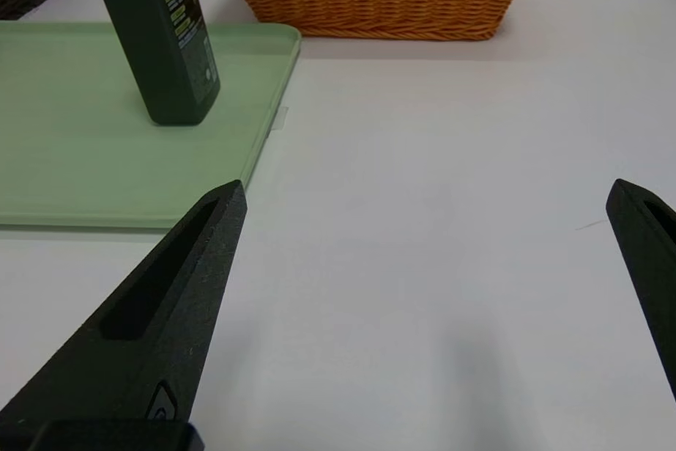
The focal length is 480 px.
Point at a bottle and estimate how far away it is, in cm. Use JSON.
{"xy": [164, 45], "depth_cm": 29.3}
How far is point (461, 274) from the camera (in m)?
0.241
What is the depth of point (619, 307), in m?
0.226
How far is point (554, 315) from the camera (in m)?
0.223
